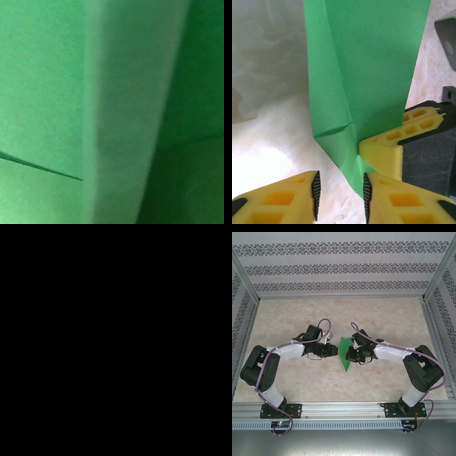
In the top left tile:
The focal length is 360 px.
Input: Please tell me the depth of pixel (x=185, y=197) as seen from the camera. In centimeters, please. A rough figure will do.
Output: Close to 8 cm.
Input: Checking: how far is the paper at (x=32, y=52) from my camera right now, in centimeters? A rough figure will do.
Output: 8 cm or so.
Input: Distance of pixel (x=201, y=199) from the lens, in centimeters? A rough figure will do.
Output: I'd say 8 cm.
